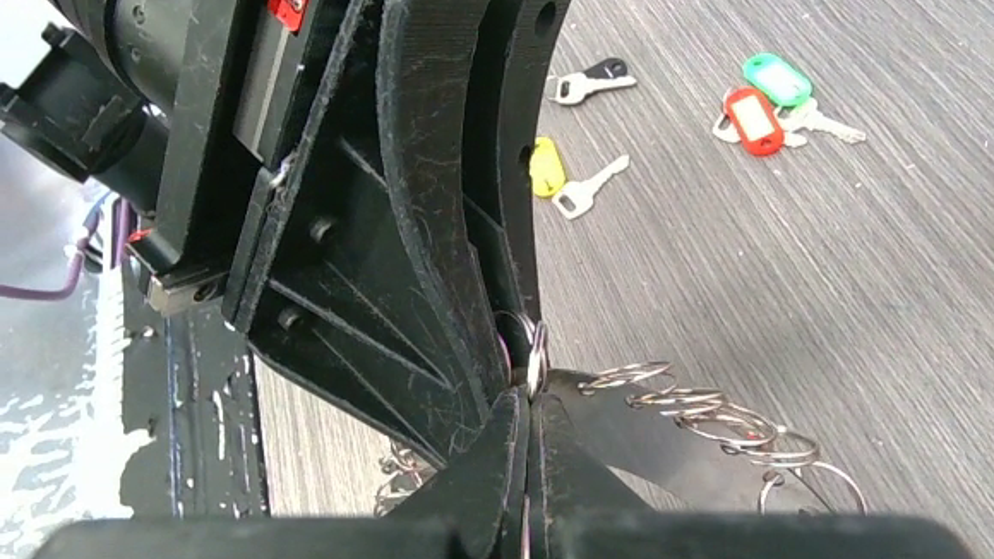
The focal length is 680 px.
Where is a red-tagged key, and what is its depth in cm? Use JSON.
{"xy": [748, 108], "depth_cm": 39.0}
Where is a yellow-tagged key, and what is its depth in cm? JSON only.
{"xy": [545, 165], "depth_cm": 42.4}
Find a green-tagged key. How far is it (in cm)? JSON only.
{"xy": [766, 71], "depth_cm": 39.9}
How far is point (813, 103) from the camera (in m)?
0.381
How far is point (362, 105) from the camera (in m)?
0.126
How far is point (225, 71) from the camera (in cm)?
12.0
